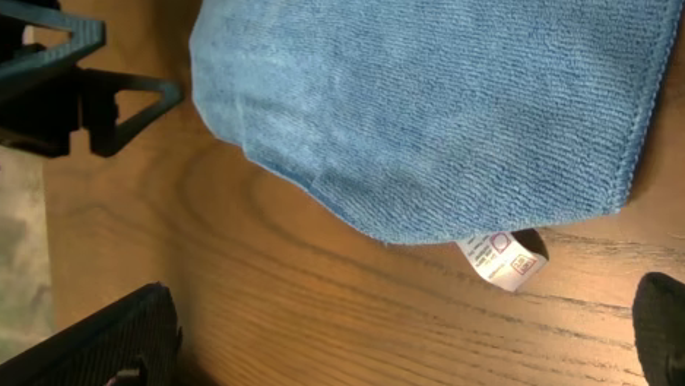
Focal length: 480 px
Operator: What lateral offset do the fingertips have to make up to be aligned with the small white tag at column 504, row 262, in inches?
Robot: right: 1.6
Operator: How should I move — left/right, up/down — so the gripper aims at the blue cloth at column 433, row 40, in inches?
Robot: right: 0.6 / up: 1.1
Operator: Along the approach vector, what's the offset from the TCP to the blue cloth, in inches?
Robot: 5.0
Operator: Forward gap along the tool axis between gripper tips and the small white tag at column 504, row 262, in inches?
Robot: 2.6
